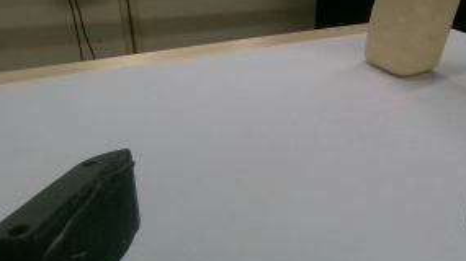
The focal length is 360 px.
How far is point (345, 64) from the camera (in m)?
0.489
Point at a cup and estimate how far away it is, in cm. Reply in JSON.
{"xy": [411, 23], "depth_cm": 41.9}
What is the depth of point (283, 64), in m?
0.474
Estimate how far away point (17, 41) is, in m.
1.244
